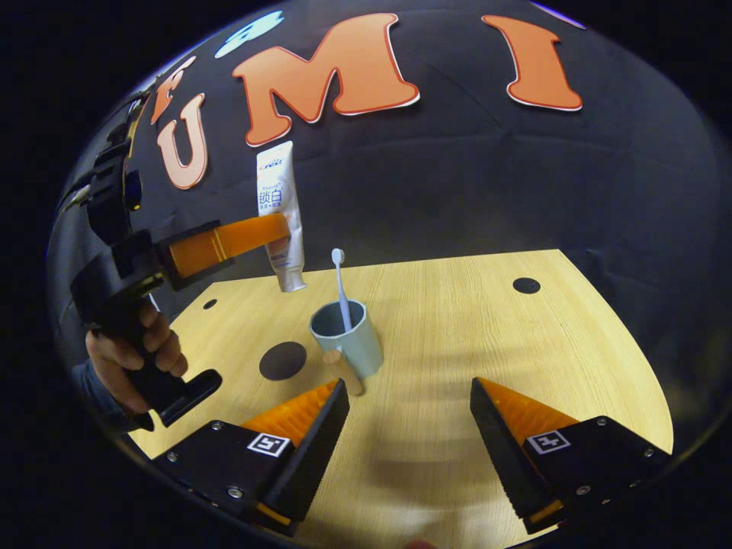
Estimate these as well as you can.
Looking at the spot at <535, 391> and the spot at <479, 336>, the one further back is the spot at <479, 336>.
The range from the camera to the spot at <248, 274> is 71cm.
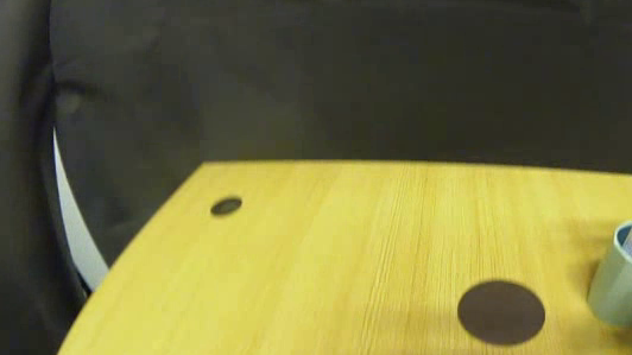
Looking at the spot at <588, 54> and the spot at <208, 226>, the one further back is the spot at <208, 226>.
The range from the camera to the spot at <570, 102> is 47cm.
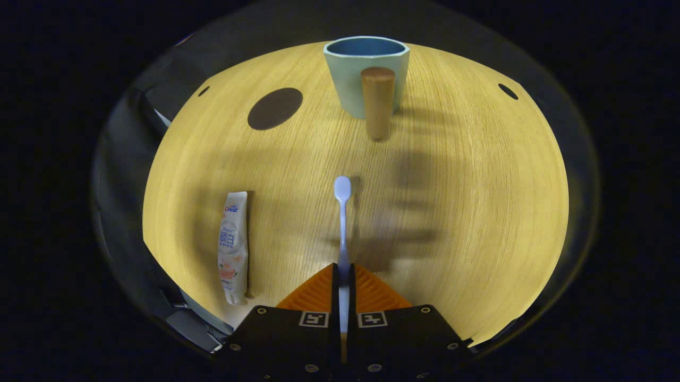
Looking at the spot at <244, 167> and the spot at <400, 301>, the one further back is the spot at <244, 167>.
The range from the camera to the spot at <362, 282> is 10cm.
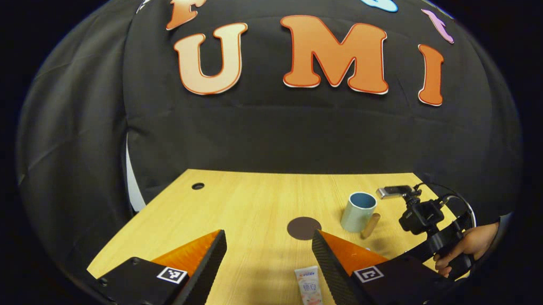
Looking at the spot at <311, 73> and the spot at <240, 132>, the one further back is the spot at <240, 132>.
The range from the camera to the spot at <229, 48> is 45cm.
